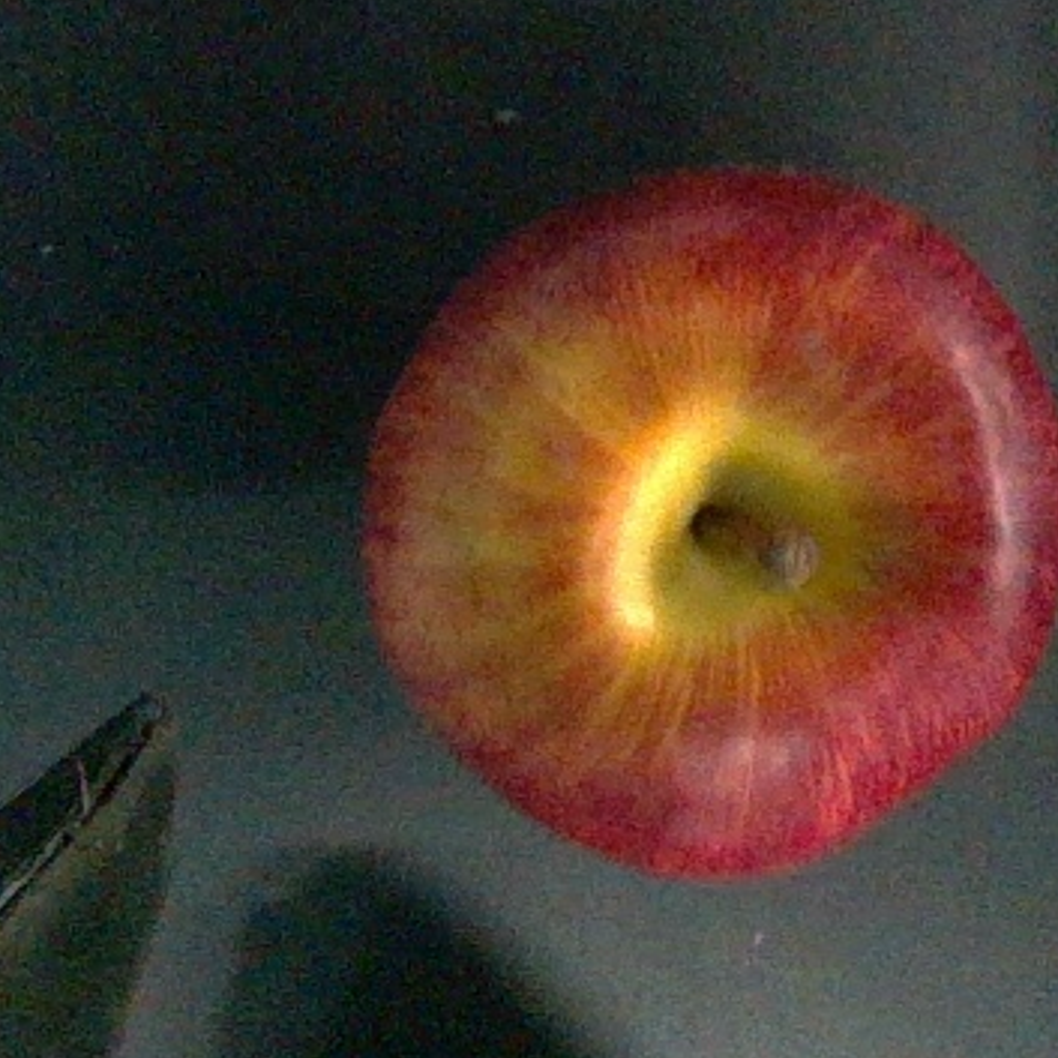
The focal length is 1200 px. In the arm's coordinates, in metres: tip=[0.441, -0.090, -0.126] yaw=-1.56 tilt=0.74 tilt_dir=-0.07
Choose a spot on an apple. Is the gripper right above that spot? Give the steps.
Apple: at (723, 520)
Going straight down, the gripper lands at: (646, 745)
Gap right in the image ≈ 0.007 m
Gap up in the image ≈ 0.021 m
Image right, in the arm's axes = (cos(yaw), sin(yaw)) = (cos(-1.56), sin(-1.56)) = (0.011, -1.000)
Image up, in the arm's axes = (-sin(yaw), cos(yaw)) = (1.000, 0.011)
Move = gap right · image right + gap up · image up = 0.007 · (0.011, -1.000) + 0.021 · (1.000, 0.011) = (0.021, -0.007) m
Goal = tip + move = (0.441, -0.090) + (0.021, -0.007) = (0.462, -0.097) m
Distance to move = √(0.021² + (-0.007)²) = 0.022 m
Lined up (within 0.02 m)? 0.022 ≥ 0.02, so no
